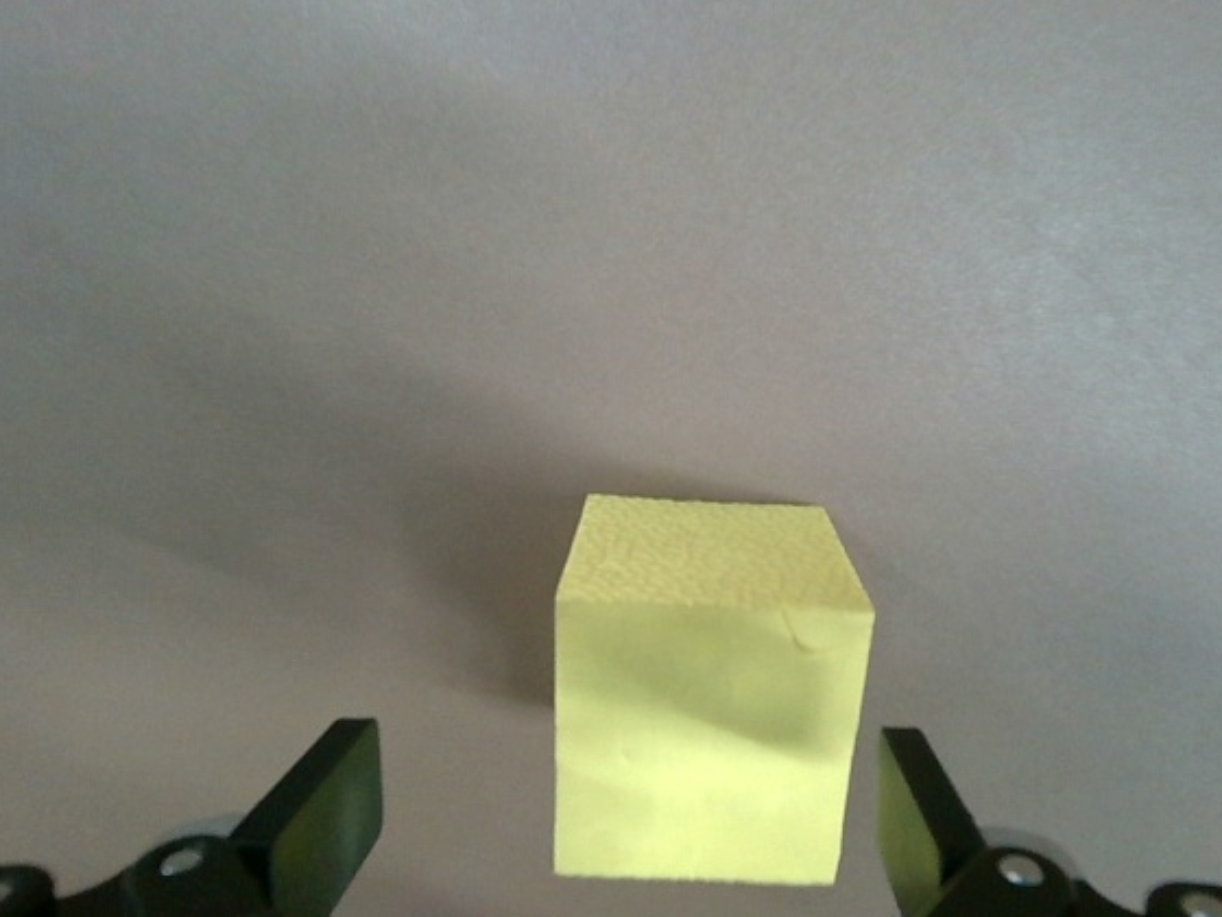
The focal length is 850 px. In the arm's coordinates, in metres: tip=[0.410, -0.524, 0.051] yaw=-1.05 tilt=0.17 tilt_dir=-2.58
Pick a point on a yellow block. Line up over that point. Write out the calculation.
Yellow block: pixel (703, 693)
Where the gripper would land: (630, 770)
Gap right in the picture ≈ 0.014 m
Gap up in the picture ≈ 0.018 m
Picture right, in the arm's axes = (cos(yaw), sin(yaw)) = (cos(-1.05), sin(-1.05)) = (0.498, -0.867)
Picture up, in the arm's axes = (-sin(yaw), cos(yaw)) = (0.867, 0.498)
Move = gap right × picture right + gap up × picture up = 0.014 × (0.498, -0.867) + 0.018 × (0.867, 0.498) = (0.023, -0.003) m
Goal = tip + move = (0.410, -0.524) + (0.023, -0.003) = (0.433, -0.527) m
Length of the move = √(0.023² + (-0.003)²) = 0.023 m
Lined up before moving (within 0.02 m)? 0.023 ≥ 0.02, so no
